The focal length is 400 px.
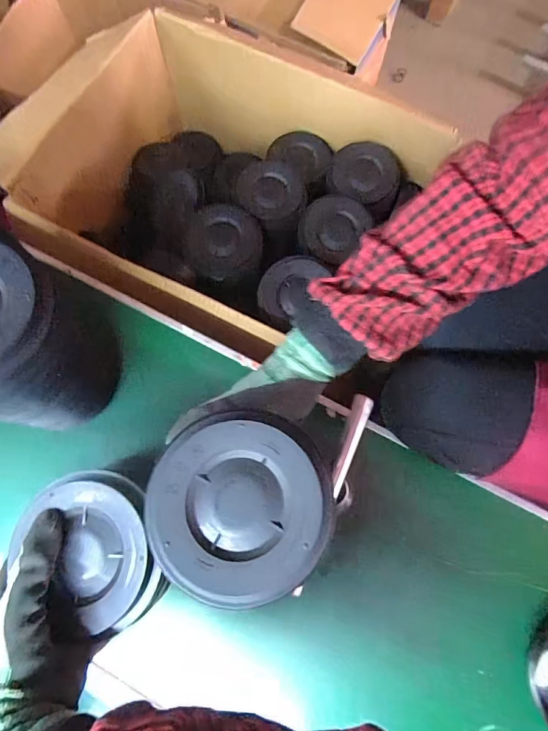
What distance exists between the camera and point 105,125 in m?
0.871

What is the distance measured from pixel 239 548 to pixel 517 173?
31.7cm

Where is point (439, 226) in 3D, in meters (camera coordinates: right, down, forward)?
(0.127, -0.107, 0.307)

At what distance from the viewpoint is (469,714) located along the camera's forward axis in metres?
0.398

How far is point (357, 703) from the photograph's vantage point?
0.402m

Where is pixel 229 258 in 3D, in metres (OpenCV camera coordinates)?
(-0.068, -0.164, 0.615)

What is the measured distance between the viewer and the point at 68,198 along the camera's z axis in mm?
755

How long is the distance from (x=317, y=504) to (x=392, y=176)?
2.013 feet

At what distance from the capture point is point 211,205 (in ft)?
2.053

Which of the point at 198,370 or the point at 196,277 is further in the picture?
the point at 196,277

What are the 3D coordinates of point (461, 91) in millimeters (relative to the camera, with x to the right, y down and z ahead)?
(765, -1119, 1640)

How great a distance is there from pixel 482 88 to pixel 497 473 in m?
1.826

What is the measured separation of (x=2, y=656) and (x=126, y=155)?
0.997 m

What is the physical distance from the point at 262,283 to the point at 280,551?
1.361 feet

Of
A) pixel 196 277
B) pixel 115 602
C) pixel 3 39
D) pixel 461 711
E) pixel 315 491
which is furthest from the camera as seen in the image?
pixel 3 39

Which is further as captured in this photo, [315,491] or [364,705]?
[364,705]

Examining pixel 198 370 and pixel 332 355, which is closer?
pixel 332 355

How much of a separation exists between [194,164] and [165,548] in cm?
73.4

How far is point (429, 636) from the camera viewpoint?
1.403 feet

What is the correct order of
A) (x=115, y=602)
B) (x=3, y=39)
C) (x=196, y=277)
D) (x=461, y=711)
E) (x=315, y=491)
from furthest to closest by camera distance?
(x=3, y=39)
(x=196, y=277)
(x=461, y=711)
(x=115, y=602)
(x=315, y=491)

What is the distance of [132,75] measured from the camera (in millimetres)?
775

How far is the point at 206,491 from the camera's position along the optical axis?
0.270m

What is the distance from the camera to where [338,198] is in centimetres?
65.9
